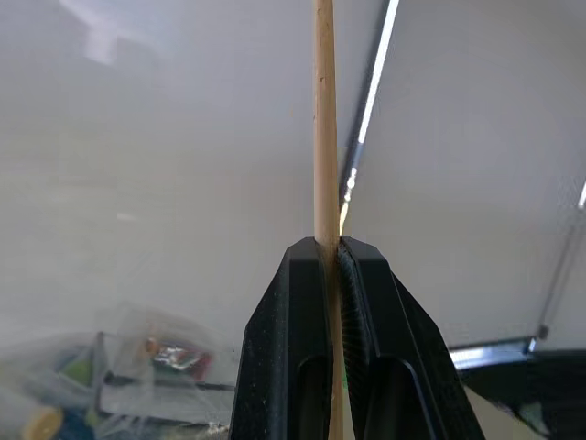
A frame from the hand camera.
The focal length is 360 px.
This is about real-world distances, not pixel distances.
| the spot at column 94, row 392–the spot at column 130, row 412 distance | 2.0 in |
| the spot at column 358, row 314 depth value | 2.7 in |
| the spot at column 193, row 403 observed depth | 18.0 in |
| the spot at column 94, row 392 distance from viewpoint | 16.4 in |
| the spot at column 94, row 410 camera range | 15.6 in |
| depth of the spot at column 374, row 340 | 2.5 in |
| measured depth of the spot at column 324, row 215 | 3.8 in |
